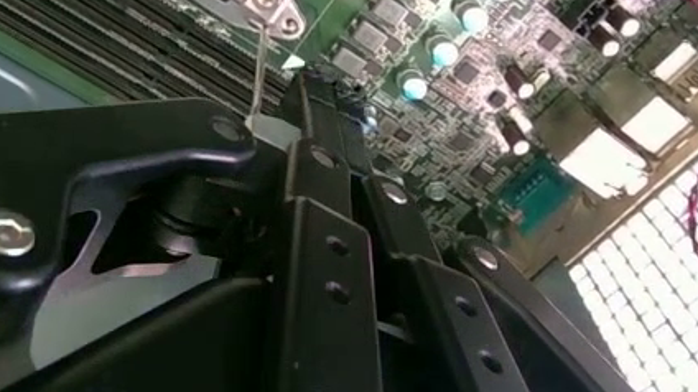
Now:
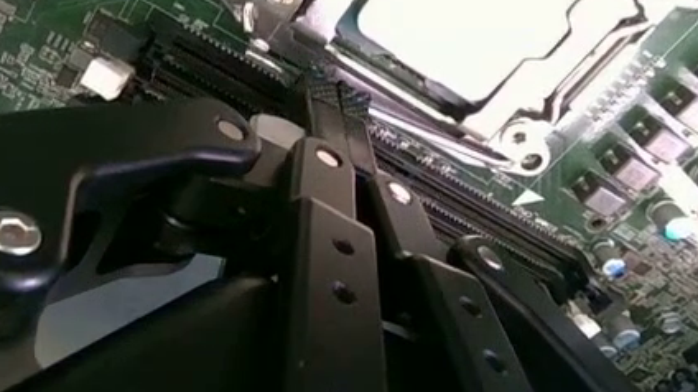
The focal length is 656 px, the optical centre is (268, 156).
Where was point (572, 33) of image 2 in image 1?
out of view
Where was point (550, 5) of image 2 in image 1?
out of view
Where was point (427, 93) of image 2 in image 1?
out of view
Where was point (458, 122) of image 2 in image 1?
out of view
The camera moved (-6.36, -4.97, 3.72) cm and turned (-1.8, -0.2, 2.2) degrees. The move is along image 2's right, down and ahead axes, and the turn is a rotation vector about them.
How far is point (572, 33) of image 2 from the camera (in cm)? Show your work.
In image 1: out of view, so can't triangulate
Depth ≈ 14.7 cm
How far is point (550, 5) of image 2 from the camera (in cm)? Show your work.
In image 1: out of view, so can't triangulate
Depth ≈ 14.3 cm
